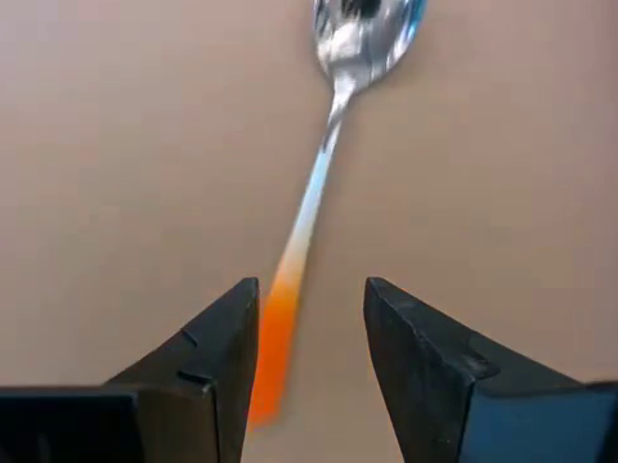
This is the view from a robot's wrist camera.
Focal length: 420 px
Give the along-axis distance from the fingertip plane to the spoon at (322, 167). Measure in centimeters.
6
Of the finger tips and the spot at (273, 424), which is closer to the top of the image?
the finger tips
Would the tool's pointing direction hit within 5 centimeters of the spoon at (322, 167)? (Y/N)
Y
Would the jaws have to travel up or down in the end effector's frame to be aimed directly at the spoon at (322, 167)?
up
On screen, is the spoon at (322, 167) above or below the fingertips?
above
